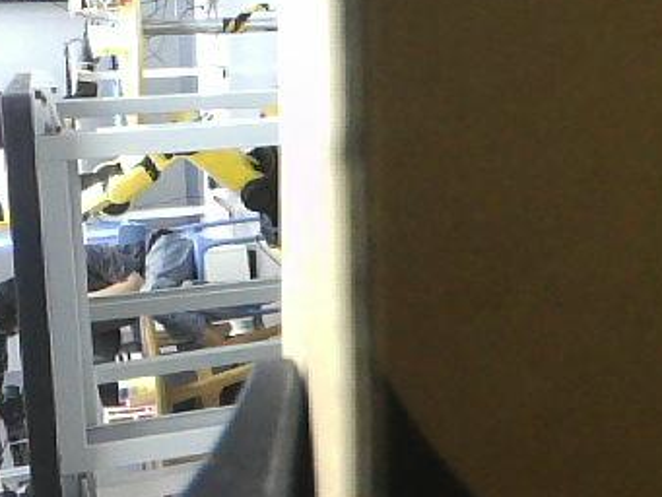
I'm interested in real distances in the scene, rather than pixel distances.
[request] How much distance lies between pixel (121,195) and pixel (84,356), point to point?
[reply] 170.5 centimetres
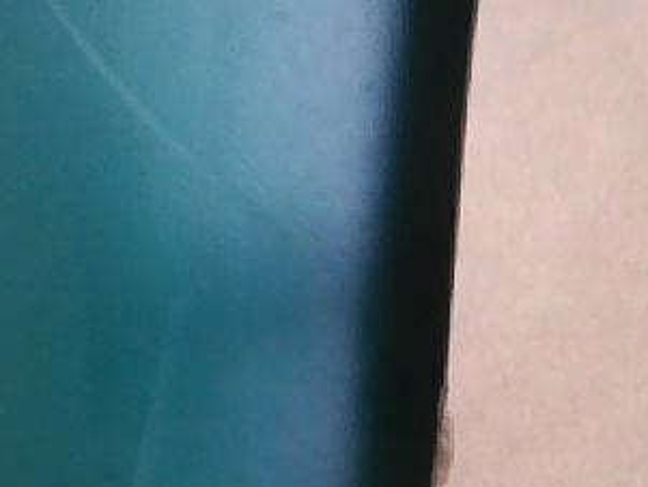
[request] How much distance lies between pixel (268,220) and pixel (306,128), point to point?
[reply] 2.0 centimetres
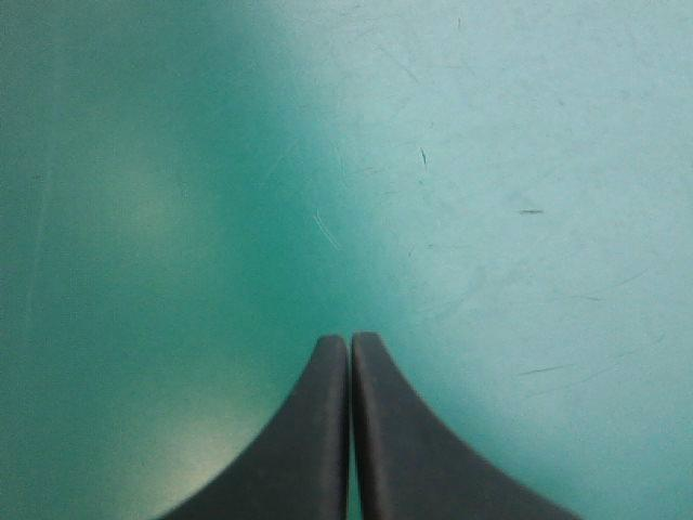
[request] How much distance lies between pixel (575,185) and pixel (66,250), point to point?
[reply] 21.1 centimetres
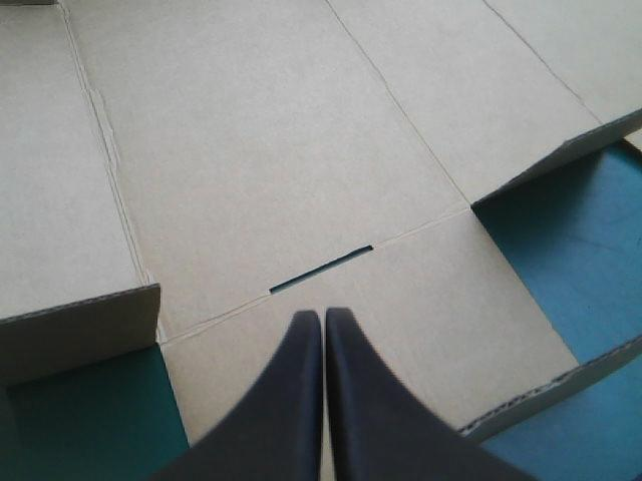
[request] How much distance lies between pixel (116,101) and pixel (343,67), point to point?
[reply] 13.5 centimetres
